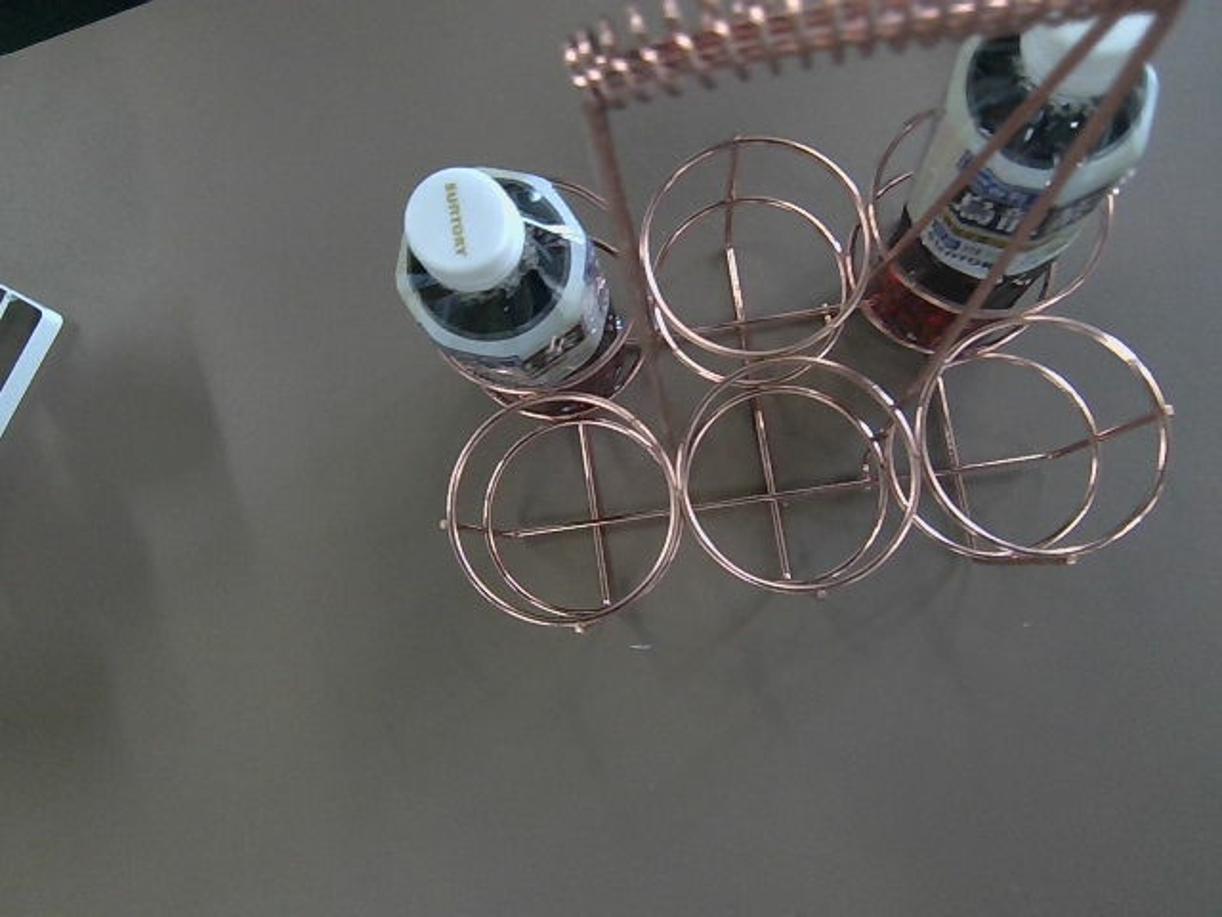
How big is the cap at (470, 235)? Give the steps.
Physical size ~ 3.1 cm
Opposite edges: (420, 185), (508, 273)
Size in pixels = sqrt((508 - 420)**2 + (273 - 185)**2) = 124 px
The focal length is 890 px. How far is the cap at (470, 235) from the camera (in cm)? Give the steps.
Distance from the camera = focal length * physical size / size in pixels = 890 * 3.1 / 124 = 22.2 cm
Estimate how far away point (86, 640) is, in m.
0.43
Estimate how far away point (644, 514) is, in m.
0.41
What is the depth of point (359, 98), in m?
0.46
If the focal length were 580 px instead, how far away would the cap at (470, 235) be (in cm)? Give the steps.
Distance from the camera = focal length * physical size / size in pixels = 580 * 3.1 / 124 = 14.5 cm
